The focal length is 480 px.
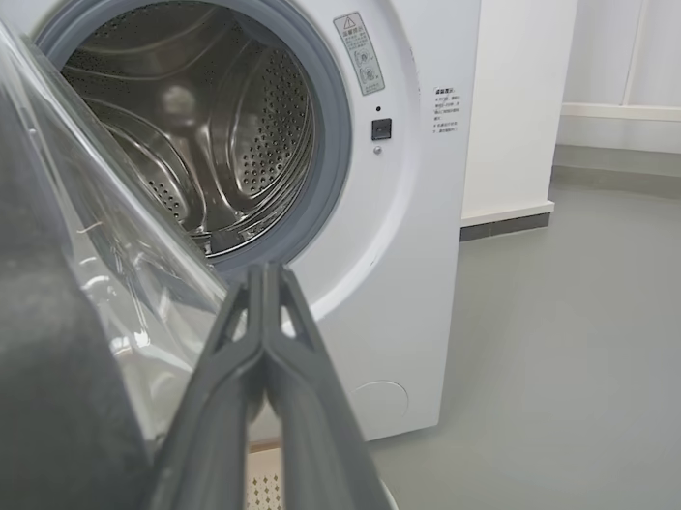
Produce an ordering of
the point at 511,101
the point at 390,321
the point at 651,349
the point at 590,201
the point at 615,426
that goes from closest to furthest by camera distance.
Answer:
the point at 390,321, the point at 615,426, the point at 651,349, the point at 511,101, the point at 590,201

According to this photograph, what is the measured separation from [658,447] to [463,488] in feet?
0.99

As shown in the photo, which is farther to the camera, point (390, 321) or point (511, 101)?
point (511, 101)

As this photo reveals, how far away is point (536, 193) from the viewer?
54.07 inches

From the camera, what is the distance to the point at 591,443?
0.75 m

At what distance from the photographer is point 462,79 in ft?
1.66

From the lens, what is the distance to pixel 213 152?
0.85 meters

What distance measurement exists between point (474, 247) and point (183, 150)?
32.45 inches

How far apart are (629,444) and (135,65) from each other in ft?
3.12

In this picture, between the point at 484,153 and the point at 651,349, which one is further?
the point at 484,153

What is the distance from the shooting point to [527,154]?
4.286 feet

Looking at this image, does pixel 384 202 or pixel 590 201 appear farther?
pixel 590 201

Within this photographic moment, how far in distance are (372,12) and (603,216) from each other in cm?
124.7

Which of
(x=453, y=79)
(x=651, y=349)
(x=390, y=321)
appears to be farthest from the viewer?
(x=651, y=349)

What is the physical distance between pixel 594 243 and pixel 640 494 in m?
0.78

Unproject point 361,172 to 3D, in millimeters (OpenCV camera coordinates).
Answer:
(21, -92, 537)

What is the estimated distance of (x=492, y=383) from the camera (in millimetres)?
864

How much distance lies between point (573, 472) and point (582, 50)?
1.52 m

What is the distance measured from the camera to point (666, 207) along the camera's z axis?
1.52 metres

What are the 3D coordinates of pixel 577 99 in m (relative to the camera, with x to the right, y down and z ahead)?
(0.844, -0.565, 1.812)

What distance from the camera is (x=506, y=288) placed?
44.92 inches

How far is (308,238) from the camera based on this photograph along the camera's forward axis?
21.66 inches

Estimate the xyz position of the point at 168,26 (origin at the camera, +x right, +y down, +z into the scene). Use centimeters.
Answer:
(-26.6, -35.7, 69.9)
